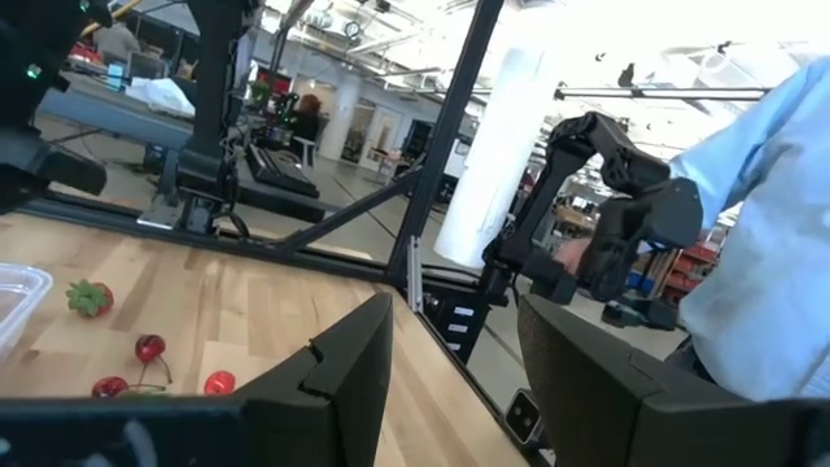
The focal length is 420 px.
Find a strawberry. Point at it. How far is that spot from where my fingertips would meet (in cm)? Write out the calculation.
Where the fingertips would meet: pixel (457, 311), depth ≈ 11.0 cm
Strawberry: pixel (91, 297), depth ≈ 41.4 cm
Ahead = object depth - fingertip depth = 41.4 - 11.0 = 30.4 cm
Right of the fingertips ≈ -33.7 cm
Down from the fingertips ≈ 4.0 cm
Distance = √(ahead² + right² + down²) = √(30.4² + (-33.7)² + 4.0²) = 45.6 cm
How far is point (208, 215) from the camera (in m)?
0.666
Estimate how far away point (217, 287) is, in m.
0.548
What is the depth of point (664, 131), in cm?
439.2
